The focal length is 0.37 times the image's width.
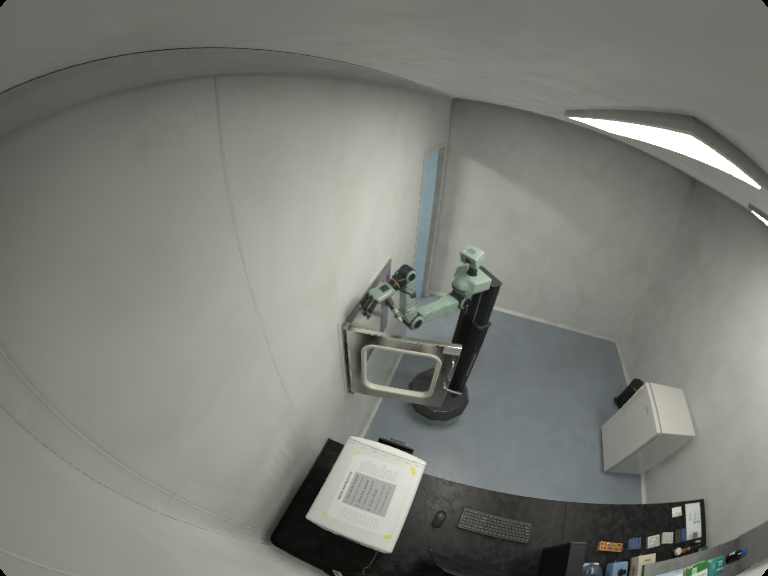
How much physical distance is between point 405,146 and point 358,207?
657 mm

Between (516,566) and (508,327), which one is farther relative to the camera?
(508,327)

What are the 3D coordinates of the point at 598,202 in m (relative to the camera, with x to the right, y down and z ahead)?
(2.428, -0.968, 2.510)

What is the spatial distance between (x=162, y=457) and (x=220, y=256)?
0.51 metres

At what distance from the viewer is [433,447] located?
2.25 m

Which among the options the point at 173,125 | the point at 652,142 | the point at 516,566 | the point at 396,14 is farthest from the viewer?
the point at 516,566

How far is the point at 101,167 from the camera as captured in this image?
0.818 feet

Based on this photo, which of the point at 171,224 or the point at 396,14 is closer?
the point at 396,14

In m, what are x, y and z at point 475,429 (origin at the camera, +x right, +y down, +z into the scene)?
(0.864, 1.335, 2.386)

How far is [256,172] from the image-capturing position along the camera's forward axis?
1.934 ft

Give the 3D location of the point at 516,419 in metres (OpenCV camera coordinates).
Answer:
(1.323, 1.313, 2.446)

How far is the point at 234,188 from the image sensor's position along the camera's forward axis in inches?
21.34

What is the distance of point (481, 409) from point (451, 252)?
1.98 m

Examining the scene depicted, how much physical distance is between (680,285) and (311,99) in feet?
12.63

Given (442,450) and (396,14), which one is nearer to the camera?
(396,14)

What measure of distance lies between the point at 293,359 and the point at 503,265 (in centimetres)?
312.6

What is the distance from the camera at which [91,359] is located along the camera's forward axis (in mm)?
288

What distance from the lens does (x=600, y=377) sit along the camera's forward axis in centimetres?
278.1

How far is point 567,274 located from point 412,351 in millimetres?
2876

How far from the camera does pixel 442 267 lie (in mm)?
3801

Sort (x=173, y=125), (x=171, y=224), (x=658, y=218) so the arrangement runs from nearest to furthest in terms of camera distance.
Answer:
(x=173, y=125) → (x=171, y=224) → (x=658, y=218)

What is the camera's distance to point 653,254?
245.0 centimetres

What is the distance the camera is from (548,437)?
224.4cm
